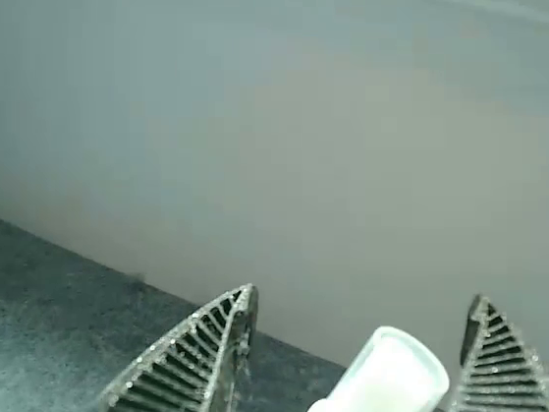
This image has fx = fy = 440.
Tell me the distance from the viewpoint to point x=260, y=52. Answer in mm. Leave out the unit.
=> 281
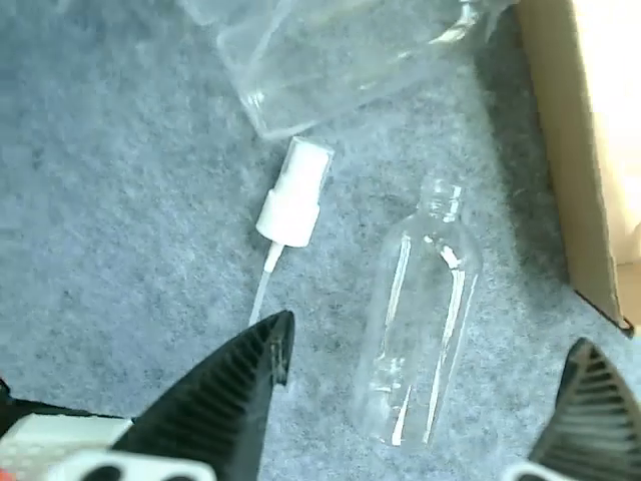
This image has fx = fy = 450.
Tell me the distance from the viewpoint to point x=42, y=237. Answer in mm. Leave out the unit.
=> 193
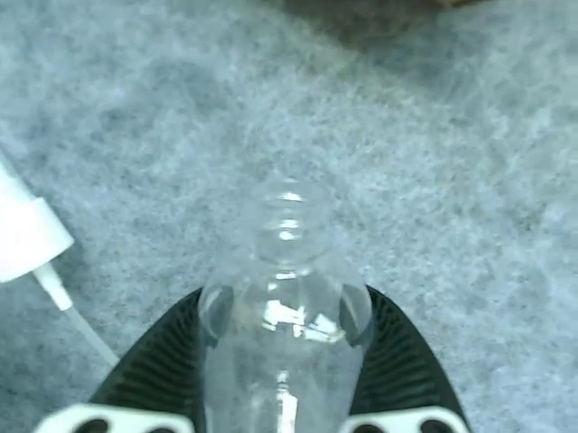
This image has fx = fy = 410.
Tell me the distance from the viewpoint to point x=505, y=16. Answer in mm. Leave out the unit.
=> 112
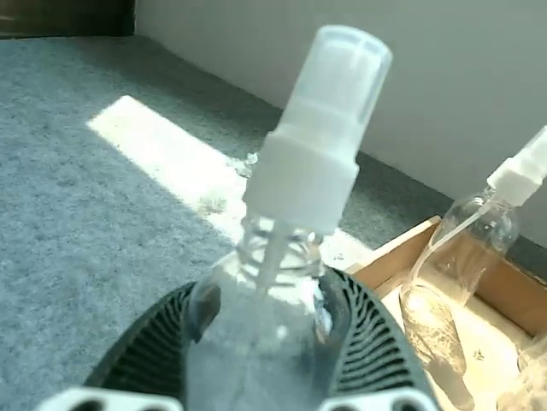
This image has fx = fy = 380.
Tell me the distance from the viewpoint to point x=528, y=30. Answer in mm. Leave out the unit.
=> 348
